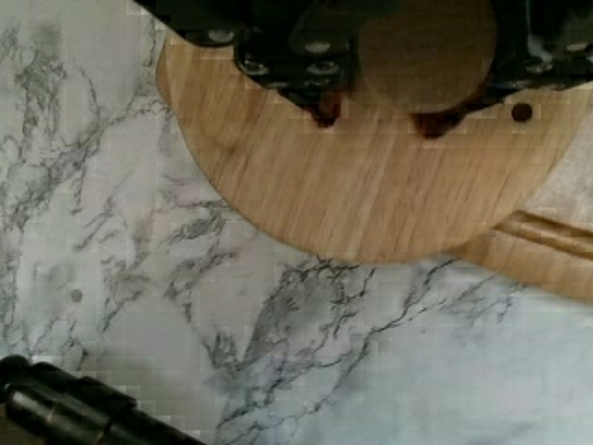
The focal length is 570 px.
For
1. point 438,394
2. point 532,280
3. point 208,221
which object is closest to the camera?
point 532,280

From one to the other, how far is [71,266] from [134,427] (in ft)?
0.404

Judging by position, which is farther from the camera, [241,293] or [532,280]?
[241,293]

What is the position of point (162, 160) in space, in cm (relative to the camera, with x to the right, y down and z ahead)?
(-6.4, -3.0, 27.1)

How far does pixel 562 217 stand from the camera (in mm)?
218

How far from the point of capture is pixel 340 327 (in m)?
0.252

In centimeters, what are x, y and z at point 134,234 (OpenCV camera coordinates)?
(-7.8, 0.6, 27.4)

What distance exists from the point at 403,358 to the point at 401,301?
0.96 inches

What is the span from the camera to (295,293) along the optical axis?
0.256m

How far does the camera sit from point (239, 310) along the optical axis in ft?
0.858

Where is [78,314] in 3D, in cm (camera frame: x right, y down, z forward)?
(-10.7, 4.5, 27.9)

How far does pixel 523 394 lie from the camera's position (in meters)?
0.237

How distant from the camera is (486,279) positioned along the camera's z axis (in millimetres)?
241

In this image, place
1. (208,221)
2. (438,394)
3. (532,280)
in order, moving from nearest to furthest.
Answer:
(532,280) → (438,394) → (208,221)

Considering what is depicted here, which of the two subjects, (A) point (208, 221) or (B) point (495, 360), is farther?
(A) point (208, 221)

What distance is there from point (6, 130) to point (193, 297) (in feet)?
0.437

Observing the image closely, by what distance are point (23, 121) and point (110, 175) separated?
5.8 centimetres

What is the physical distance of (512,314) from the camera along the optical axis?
0.238m

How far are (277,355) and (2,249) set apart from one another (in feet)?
0.500

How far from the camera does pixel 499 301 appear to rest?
0.785ft

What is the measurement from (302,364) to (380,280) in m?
0.051

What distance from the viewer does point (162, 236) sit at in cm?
27.1

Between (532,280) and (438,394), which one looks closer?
(532,280)
